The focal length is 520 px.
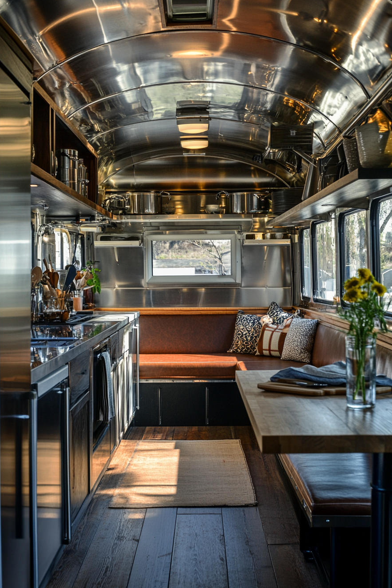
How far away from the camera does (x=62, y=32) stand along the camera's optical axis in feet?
9.36

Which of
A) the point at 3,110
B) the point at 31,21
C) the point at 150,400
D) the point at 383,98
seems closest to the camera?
the point at 3,110

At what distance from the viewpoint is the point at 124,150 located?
5431 mm

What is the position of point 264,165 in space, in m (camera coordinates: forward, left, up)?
(5.73, -0.75, 1.42)

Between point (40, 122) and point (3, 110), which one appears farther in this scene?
point (40, 122)

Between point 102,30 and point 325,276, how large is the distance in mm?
3154

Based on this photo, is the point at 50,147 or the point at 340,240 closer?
the point at 50,147

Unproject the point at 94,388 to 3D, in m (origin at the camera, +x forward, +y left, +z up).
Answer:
(2.97, 0.58, -0.54)

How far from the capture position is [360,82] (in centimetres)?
320

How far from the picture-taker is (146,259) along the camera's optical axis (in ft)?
19.4

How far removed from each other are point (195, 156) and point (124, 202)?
0.94m

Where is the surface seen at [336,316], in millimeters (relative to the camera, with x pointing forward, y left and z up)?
(4353, -1179, -191)

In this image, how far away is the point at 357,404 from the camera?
1.80 m

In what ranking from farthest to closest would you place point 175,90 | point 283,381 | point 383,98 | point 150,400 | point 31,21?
point 150,400
point 175,90
point 383,98
point 31,21
point 283,381

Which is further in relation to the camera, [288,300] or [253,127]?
[288,300]

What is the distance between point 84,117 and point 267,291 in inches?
110

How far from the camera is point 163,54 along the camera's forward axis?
332 centimetres

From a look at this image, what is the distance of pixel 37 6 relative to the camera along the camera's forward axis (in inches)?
101

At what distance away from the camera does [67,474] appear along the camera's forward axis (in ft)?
7.51

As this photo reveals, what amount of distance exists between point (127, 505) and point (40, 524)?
1.18 meters

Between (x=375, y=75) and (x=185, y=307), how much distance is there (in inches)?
135

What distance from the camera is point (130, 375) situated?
428 cm

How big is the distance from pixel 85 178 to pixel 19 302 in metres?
2.22
